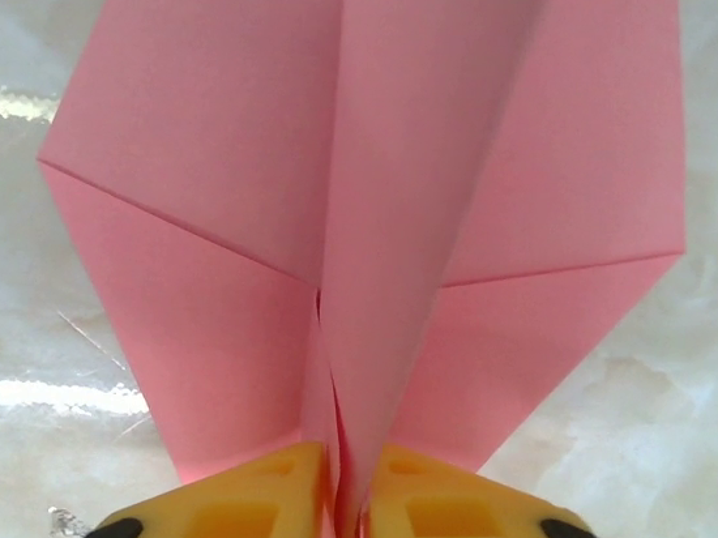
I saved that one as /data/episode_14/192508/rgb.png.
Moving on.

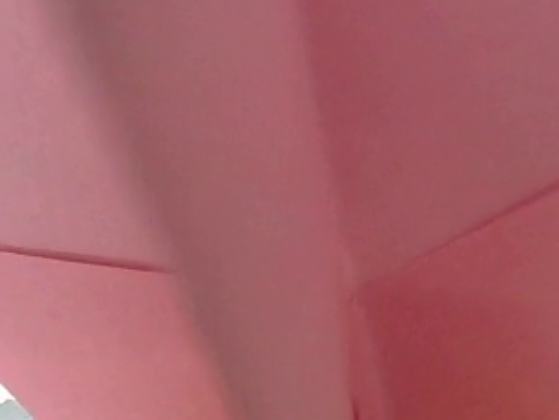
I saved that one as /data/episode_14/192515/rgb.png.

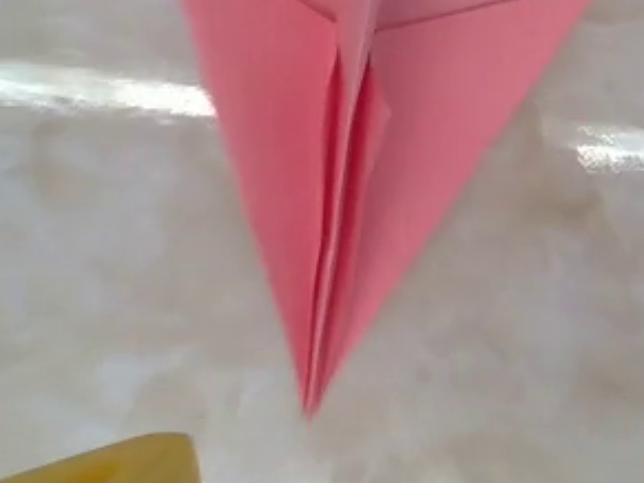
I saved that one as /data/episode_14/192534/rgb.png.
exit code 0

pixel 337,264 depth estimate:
22cm.
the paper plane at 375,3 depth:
20cm.
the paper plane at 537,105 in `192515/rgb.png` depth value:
7cm.
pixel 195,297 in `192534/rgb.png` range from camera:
23cm.
